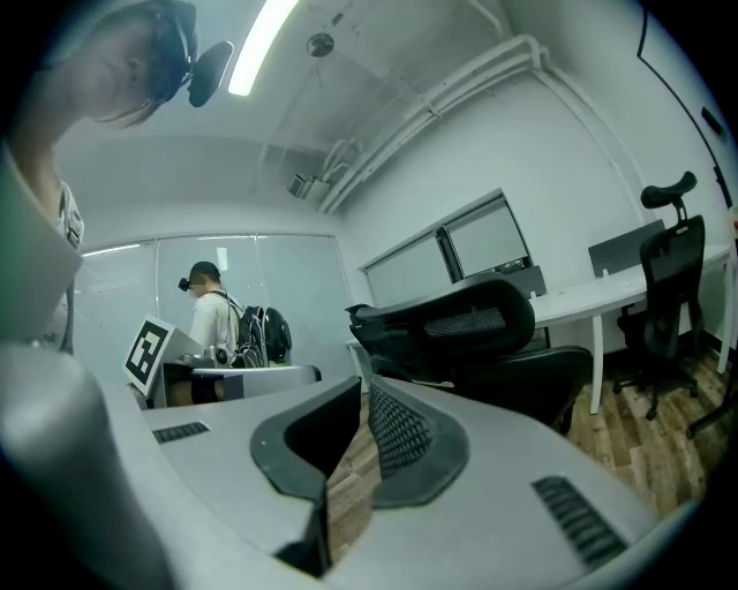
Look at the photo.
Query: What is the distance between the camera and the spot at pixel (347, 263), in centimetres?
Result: 274.3
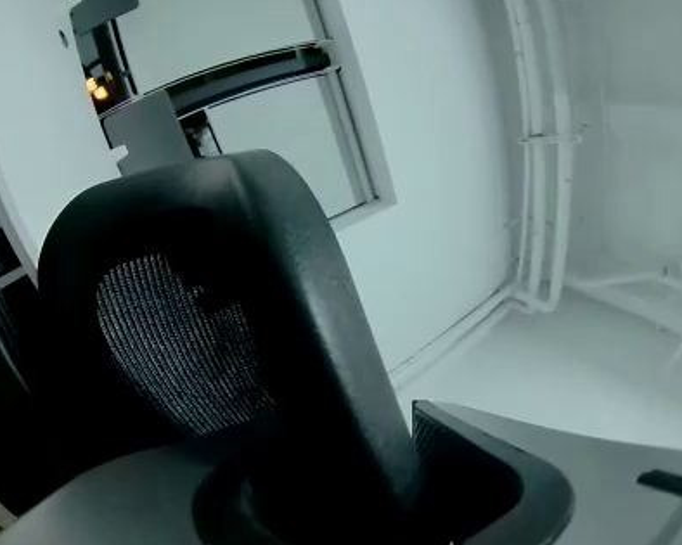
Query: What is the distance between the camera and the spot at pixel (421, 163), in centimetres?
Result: 137.2
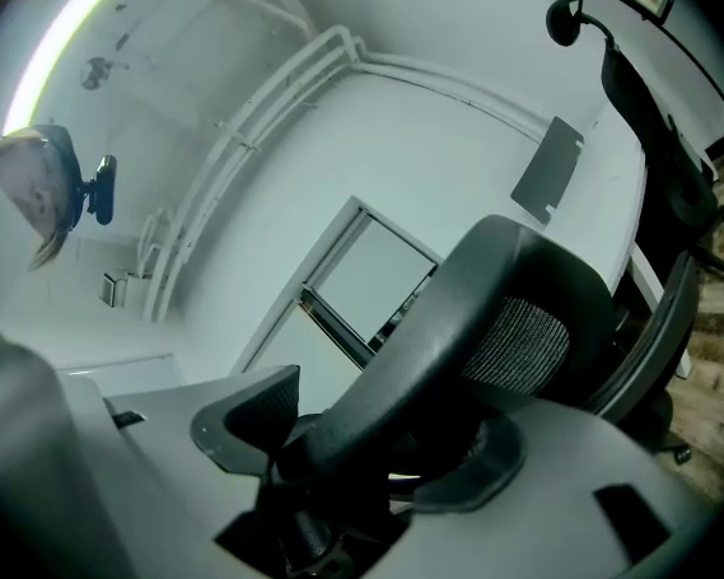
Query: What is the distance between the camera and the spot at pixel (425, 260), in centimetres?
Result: 123.1
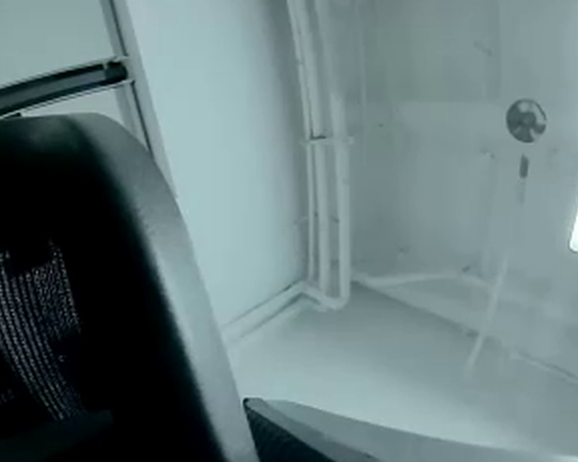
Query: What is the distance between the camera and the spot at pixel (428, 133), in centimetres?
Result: 149.4
